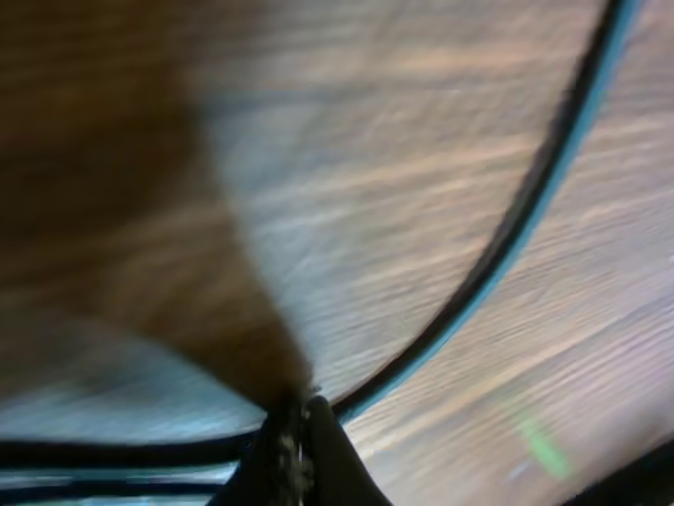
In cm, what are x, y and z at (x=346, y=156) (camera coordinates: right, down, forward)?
(0.1, -1.4, 6.6)

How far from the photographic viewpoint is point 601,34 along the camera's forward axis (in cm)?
7.6

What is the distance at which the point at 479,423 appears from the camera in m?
0.15

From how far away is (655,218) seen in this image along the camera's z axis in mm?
122

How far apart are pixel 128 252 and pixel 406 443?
105mm

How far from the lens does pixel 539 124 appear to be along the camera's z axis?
8.1 centimetres

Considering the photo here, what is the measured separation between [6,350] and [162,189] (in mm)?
31

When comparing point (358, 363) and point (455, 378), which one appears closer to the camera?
point (358, 363)

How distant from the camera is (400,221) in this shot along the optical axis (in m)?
0.08

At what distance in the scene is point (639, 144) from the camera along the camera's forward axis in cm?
9.9

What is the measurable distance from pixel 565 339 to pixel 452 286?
0.215 ft

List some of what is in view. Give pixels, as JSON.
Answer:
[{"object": "cable", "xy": [517, 239]}]

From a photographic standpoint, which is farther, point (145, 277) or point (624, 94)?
point (624, 94)

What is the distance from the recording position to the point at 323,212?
7.0 centimetres

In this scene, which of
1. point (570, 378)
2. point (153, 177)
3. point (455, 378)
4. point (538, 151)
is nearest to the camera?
point (153, 177)

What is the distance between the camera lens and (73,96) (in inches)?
1.79

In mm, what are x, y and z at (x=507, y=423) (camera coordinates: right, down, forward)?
(59, 60, 163)

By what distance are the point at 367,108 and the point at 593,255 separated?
0.277 feet
